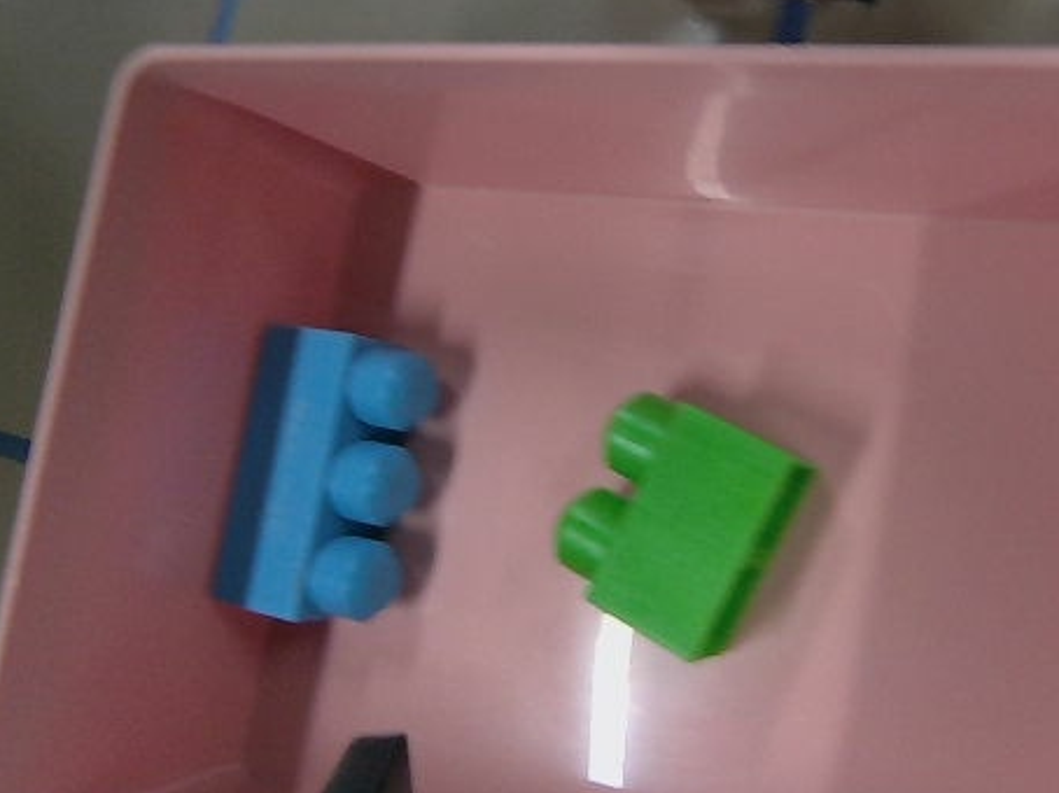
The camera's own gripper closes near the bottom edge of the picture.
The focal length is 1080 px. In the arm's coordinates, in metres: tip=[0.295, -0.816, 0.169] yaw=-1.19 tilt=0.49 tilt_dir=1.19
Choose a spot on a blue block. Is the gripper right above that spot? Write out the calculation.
Blue block: at (327, 481)
Spot straight below the gripper: (909, 684)
Offset right in the picture ~ -0.178 m
Offset up in the picture ~ 0.065 m
Picture right, in the arm's axes = (cos(yaw), sin(yaw)) = (cos(-1.19), sin(-1.19)) = (0.372, -0.928)
Picture up, in the arm's axes = (-sin(yaw), cos(yaw)) = (0.928, 0.372)
Move = offset right * picture right + offset up * picture up = -0.178 * (0.372, -0.928) + 0.065 * (0.928, 0.372) = (-0.006, 0.189) m
Target = tip + move = (0.295, -0.816) + (-0.006, 0.189) = (0.289, -0.627) m
Distance to move = sqrt((-0.006)**2 + 0.189**2) = 0.189 m
Lined up (within 0.02 m)? 0.189 >= 0.02, so no
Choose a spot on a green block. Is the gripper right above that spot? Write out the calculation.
Green block: at (684, 521)
Spot straight below the gripper: (909, 684)
Offset right in the picture ~ -0.053 m
Offset up in the picture ~ 0.046 m
Picture right, in the arm's axes = (cos(yaw), sin(yaw)) = (cos(-1.19), sin(-1.19)) = (0.372, -0.928)
Picture up, in the arm's axes = (-sin(yaw), cos(yaw)) = (0.928, 0.372)
Move = offset right * picture right + offset up * picture up = -0.053 * (0.372, -0.928) + 0.046 * (0.928, 0.372) = (0.023, 0.066) m
Target = tip + move = (0.295, -0.816) + (0.023, 0.066) = (0.318, -0.750) m
Distance to move = sqrt(0.023**2 + 0.066**2) = 0.070 m
Lined up (within 0.02 m)? 0.070 >= 0.02, so no
